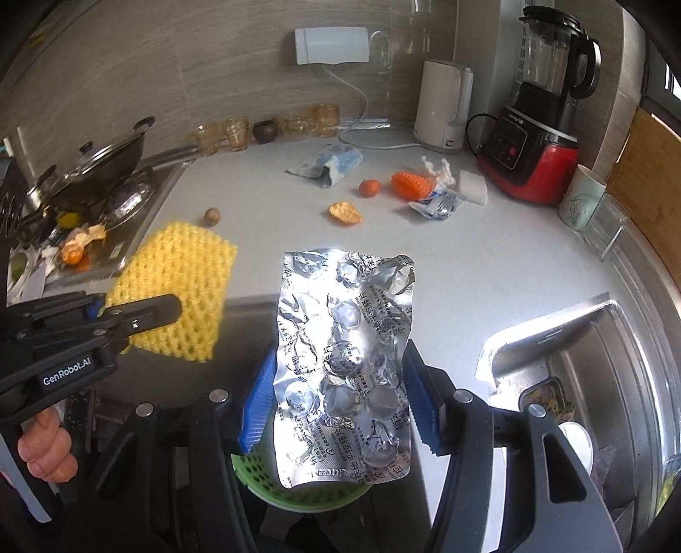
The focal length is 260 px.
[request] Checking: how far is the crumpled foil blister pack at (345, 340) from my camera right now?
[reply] The camera is 12.0 centimeters from the crumpled foil blister pack at (345, 340).
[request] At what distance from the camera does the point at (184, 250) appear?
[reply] I'd say 15.1 centimeters.
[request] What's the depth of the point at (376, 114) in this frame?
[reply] The point at (376, 114) sits about 67.8 centimeters away.
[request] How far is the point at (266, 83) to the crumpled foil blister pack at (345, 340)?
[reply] approx 75.1 centimeters
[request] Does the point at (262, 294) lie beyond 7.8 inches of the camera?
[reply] yep
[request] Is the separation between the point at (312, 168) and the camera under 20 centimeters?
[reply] nope
